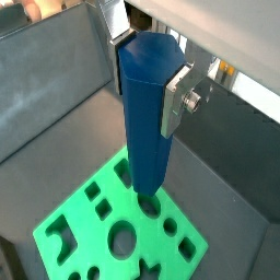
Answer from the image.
[INFO] estimated 3D distance, the spot at (58,155) to the bar at (148,120): 15.5 inches
[INFO] real distance the spot at (18,155) to the spot at (58,261): 10.9 inches
[INFO] the bar at (148,120) vs the spot at (58,143) farther: the spot at (58,143)
[INFO] the spot at (124,182) distance from the spot at (243,213): 11.2 inches
[INFO] the spot at (42,42)–the spot at (58,143) distance: 9.0 inches
